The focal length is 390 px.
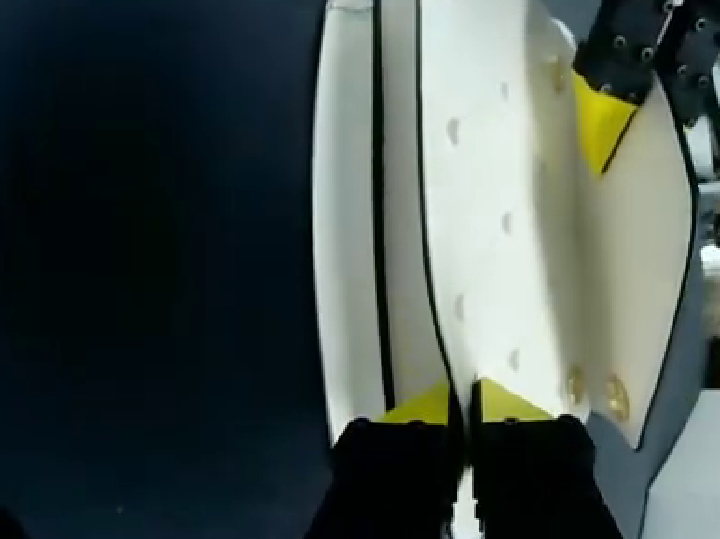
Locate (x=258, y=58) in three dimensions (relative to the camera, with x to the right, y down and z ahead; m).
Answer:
(-0.040, -0.072, 0.125)

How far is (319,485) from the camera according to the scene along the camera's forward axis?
0.443ft

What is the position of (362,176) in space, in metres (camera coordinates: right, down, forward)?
(0.000, -0.033, 0.141)

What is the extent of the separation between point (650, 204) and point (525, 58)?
7.3 cm

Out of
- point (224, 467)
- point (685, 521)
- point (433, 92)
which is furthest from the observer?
point (685, 521)

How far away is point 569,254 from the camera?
0.474 ft

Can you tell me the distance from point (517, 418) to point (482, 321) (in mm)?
34

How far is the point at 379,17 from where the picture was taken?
0.136 metres

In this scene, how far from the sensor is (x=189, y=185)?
115 mm

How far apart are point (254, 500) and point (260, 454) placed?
0.063ft

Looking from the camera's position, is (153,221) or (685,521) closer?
(153,221)

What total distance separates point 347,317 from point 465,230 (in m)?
0.055

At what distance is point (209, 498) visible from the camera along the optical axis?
0.372 ft

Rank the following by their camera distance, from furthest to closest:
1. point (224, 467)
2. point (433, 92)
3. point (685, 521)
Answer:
point (685, 521) > point (224, 467) > point (433, 92)

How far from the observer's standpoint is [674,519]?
0.294 meters

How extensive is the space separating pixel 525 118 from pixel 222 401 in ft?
0.466

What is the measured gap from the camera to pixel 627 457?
0.284m

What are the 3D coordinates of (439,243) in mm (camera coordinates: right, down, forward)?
(20, -7, 100)

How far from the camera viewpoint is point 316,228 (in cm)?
13.7

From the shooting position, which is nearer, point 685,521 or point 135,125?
point 135,125

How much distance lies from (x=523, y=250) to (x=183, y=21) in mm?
144

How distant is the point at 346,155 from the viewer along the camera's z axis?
139mm

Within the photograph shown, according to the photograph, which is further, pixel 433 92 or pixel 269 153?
pixel 269 153
